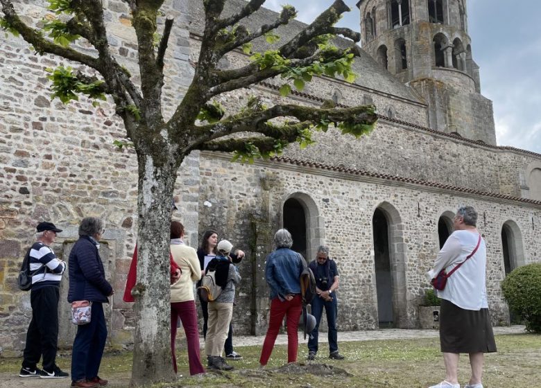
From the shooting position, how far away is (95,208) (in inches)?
312

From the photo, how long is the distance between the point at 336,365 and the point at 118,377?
8.33 feet

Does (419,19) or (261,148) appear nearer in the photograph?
(261,148)

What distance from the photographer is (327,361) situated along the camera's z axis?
22.0ft

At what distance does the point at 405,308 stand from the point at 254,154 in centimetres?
1035

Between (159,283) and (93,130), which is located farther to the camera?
(93,130)

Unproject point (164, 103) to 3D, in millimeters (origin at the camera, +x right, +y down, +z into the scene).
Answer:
(-1861, -1582, 8898)

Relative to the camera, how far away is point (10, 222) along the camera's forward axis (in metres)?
7.28

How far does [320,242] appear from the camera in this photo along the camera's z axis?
13.4m

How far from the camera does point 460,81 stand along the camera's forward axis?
1119 inches

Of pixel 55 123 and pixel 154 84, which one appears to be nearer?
pixel 154 84

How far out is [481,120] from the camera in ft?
93.4

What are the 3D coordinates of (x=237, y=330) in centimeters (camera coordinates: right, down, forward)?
(-75, 309, 1155)

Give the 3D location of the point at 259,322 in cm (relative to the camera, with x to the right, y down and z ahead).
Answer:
(-26, 293, 1161)

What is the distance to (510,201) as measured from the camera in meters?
18.0

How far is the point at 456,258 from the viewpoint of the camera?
4.46 meters

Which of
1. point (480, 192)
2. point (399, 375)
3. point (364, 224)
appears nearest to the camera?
point (399, 375)

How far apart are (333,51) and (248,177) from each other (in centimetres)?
744

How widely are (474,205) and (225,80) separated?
13.7m

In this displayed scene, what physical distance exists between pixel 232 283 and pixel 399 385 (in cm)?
215

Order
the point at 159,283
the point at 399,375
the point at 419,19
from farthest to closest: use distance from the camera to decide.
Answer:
the point at 419,19 → the point at 399,375 → the point at 159,283

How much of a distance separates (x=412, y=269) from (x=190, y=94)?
38.4 feet

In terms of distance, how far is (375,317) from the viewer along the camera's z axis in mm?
14219
